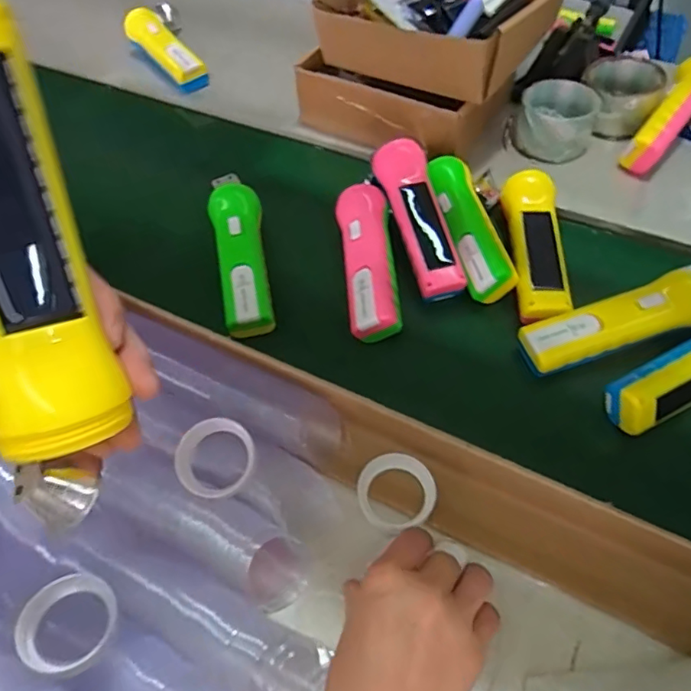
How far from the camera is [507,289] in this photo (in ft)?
1.599

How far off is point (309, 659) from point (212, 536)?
0.100 meters

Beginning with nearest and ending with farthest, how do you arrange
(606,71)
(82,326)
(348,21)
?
1. (82,326)
2. (348,21)
3. (606,71)

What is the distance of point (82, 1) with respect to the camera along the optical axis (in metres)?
0.895

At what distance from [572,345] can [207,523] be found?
0.313m

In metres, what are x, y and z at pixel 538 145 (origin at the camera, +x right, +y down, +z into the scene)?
(0.211, -0.218, 0.589)

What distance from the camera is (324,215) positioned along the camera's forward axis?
62.7cm

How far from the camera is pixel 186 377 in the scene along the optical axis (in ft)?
1.397

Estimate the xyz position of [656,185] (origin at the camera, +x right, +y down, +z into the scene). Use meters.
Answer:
(0.336, -0.172, 0.581)

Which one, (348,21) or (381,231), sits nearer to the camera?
(381,231)

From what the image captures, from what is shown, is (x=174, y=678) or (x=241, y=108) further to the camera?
(x=241, y=108)

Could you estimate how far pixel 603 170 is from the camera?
600 millimetres

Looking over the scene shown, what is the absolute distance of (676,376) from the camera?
40.9cm

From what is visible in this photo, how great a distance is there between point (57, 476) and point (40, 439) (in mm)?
61

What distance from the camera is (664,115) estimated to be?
57.5 centimetres

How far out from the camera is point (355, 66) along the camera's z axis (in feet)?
1.959

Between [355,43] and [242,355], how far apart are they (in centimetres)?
37.7

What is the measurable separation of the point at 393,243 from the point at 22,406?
0.371 metres

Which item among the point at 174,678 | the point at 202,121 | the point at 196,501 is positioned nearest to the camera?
the point at 174,678

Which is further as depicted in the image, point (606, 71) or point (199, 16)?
point (199, 16)

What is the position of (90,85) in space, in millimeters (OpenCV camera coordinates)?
(-356, -362, 753)

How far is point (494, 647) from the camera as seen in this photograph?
341 mm

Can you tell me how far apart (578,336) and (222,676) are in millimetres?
354
